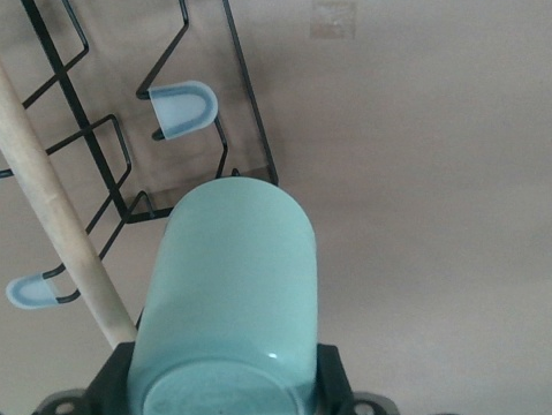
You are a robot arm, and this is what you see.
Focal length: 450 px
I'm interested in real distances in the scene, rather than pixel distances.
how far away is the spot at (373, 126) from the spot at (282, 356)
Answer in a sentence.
I get 24cm.

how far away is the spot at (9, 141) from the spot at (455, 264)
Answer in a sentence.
I get 35cm.

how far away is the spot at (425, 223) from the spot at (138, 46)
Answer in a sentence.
I get 26cm.

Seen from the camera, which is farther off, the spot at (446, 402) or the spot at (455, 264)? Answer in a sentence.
The more distant is the spot at (446, 402).

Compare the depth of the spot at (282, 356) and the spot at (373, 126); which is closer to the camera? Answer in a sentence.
The nearer one is the spot at (282, 356).

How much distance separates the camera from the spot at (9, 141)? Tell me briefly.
About 15cm.

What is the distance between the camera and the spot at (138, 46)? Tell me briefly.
Maybe 31cm.

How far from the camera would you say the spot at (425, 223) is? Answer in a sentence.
The spot at (425, 223) sits about 37cm away.

